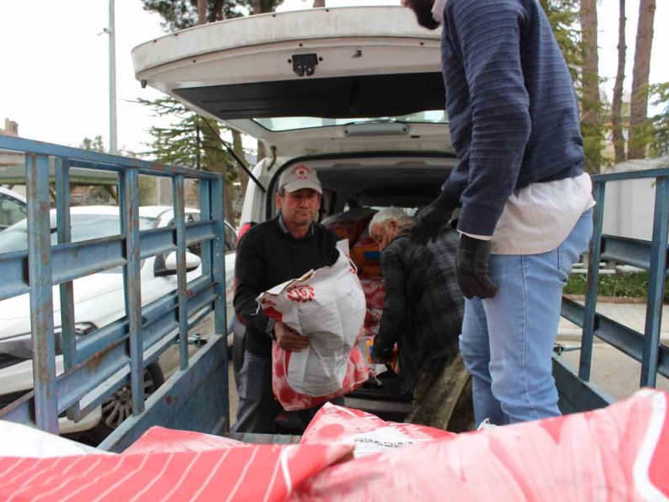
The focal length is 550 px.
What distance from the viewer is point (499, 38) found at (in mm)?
1569

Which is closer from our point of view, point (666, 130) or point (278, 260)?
point (278, 260)

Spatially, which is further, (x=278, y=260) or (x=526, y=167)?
(x=278, y=260)

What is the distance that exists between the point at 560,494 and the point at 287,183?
8.13 ft

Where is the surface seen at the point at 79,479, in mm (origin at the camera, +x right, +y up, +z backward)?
(-398, -357, -848)

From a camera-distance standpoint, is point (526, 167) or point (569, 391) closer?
point (526, 167)

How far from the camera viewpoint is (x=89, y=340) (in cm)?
178

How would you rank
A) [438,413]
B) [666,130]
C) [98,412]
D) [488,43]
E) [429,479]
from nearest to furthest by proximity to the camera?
[429,479]
[488,43]
[438,413]
[98,412]
[666,130]

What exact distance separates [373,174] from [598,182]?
2629 mm

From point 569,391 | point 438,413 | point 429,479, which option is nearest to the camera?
point 429,479

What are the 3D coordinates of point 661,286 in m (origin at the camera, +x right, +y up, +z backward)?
(1.10, -0.12, -1.87)

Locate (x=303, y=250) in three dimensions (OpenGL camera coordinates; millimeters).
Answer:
(-173, 2, -3093)

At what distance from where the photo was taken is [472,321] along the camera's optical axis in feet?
6.73

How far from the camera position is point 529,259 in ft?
5.69

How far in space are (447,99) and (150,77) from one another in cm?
139

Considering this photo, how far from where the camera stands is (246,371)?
308 centimetres

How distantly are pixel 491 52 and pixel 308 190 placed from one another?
1620 mm

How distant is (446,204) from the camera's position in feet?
6.87

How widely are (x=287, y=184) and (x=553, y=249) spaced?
1680mm

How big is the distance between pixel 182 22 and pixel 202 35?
52.4 feet

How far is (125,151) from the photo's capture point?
18527 mm

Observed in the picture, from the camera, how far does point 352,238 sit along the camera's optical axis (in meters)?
4.57

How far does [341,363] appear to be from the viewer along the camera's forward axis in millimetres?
2773
